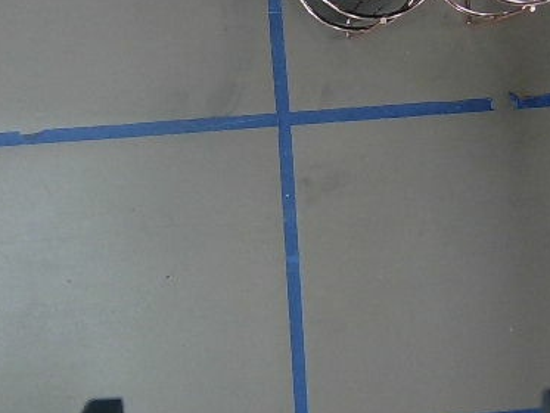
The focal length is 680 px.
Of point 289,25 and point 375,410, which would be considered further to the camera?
point 375,410

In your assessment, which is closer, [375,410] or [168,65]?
[168,65]

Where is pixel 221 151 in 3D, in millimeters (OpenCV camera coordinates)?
(-39, -41, 500)

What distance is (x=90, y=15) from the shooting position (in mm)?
482

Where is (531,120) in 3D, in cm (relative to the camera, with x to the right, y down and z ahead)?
(19.2, -6.4, 50.4)

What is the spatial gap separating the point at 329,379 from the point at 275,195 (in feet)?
0.482

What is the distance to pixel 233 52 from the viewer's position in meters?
0.489

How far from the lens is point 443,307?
1.715ft

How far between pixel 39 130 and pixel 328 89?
0.212 metres

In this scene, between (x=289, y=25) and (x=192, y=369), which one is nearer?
(x=289, y=25)

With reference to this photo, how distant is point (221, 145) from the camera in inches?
19.66

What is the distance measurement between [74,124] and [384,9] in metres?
0.235

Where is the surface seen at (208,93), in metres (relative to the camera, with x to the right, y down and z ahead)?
(-0.048, -0.082, 0.493)

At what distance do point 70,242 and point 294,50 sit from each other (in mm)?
217

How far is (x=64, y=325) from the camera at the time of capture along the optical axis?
51.6 cm

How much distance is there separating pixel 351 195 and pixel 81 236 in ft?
0.661

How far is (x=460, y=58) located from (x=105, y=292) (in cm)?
31.5

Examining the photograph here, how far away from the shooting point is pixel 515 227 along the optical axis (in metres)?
0.516

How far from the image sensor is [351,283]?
51.8cm

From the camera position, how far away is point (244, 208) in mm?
507

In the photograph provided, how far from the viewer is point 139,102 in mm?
492
